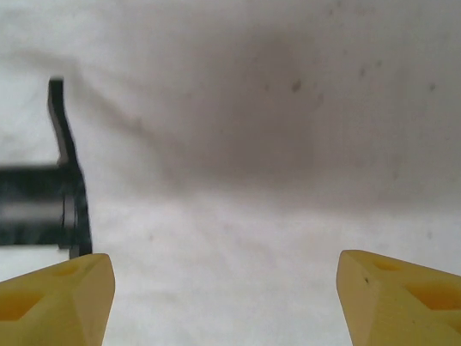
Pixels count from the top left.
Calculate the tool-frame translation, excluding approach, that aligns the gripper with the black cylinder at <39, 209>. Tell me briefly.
You'd move 87 mm left and 25 mm down.
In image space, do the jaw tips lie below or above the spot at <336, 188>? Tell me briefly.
The jaw tips appear below the spot at <336, 188> in the photo.
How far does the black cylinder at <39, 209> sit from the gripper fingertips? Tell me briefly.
My estimate: 109 mm.
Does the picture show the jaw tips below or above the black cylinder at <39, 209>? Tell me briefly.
In the picture, the jaw tips are below the black cylinder at <39, 209>.
